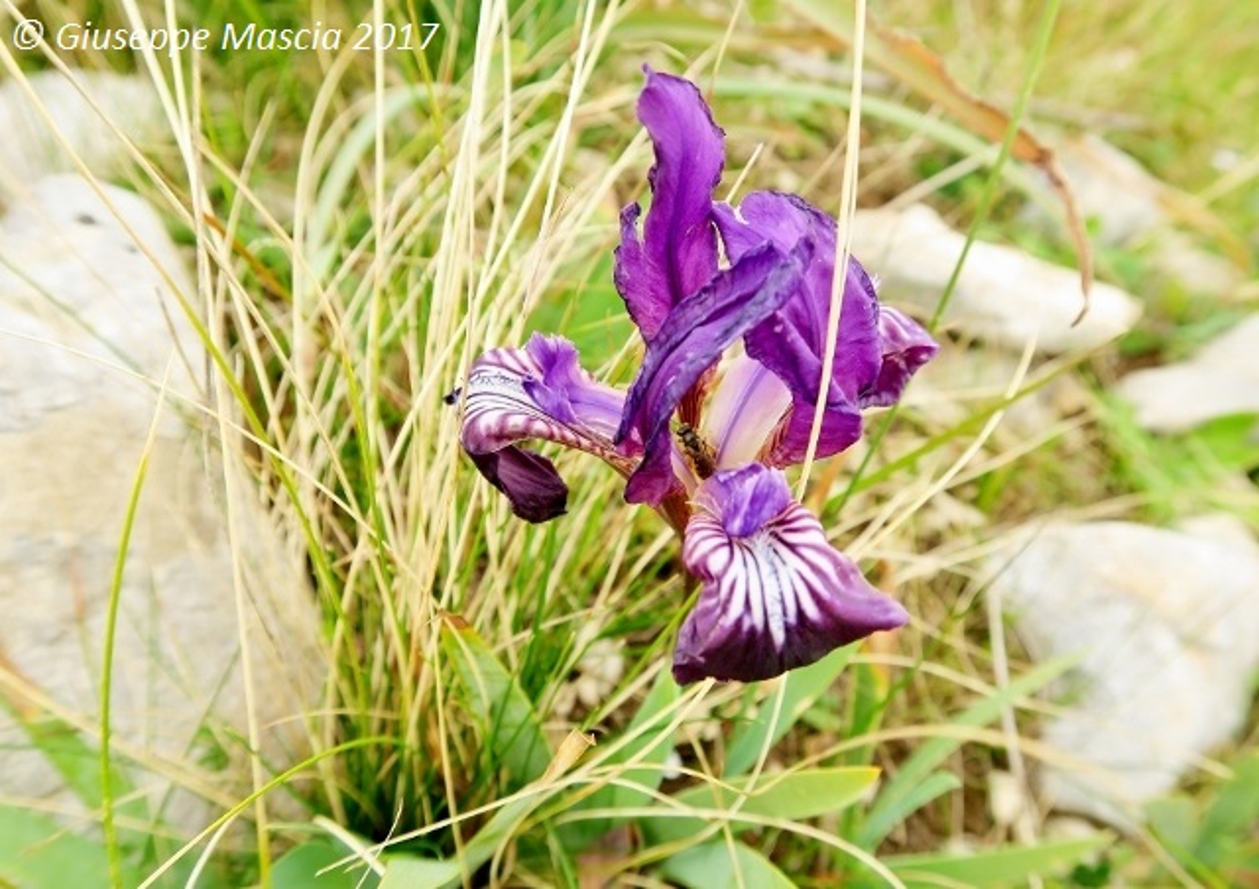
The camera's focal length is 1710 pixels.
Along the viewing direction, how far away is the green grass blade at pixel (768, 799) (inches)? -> 9.2
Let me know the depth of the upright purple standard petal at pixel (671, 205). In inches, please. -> 8.1
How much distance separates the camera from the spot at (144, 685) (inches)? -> 9.4
